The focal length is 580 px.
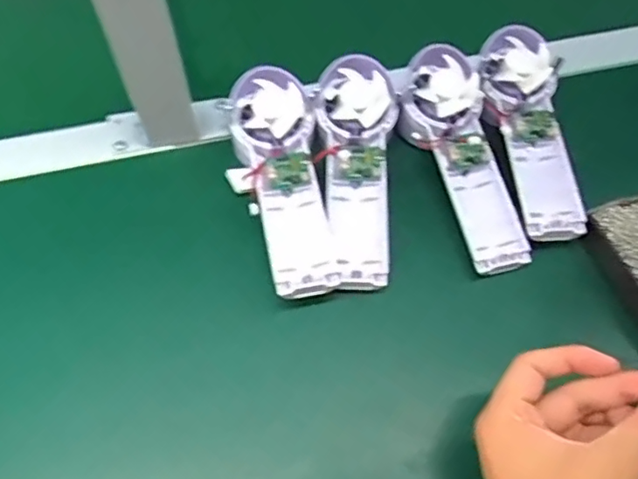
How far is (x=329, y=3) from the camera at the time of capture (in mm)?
1110

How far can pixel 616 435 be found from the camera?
27.3 centimetres

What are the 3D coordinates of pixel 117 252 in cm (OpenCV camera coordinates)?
(-16.6, 1.0, 47.5)

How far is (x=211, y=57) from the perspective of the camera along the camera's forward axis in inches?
58.44

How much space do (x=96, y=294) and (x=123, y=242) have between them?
0.171ft

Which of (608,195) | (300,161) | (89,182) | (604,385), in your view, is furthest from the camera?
(608,195)

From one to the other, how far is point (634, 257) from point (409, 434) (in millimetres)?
220

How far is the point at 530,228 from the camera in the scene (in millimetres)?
410

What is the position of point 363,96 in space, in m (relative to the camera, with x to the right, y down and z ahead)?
(0.032, -0.105, 0.425)

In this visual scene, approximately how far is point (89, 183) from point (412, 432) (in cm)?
32.9

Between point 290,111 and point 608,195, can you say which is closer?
point 290,111

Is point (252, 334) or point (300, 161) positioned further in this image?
point (252, 334)

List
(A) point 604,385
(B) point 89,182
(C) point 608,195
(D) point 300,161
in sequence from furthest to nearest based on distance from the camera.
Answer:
1. (C) point 608,195
2. (B) point 89,182
3. (D) point 300,161
4. (A) point 604,385

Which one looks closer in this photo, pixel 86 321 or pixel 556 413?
pixel 556 413

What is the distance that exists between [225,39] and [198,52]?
11.1 centimetres

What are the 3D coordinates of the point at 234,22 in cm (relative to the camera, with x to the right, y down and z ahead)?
(-19.8, -51.0, 135.5)

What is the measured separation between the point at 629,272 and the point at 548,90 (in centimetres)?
15.4

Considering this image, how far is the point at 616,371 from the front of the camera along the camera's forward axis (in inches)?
11.84

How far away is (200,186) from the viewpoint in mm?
445

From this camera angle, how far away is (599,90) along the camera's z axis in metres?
0.58

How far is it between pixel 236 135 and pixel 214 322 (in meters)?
0.15

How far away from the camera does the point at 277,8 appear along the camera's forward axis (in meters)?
1.25

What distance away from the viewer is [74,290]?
483mm
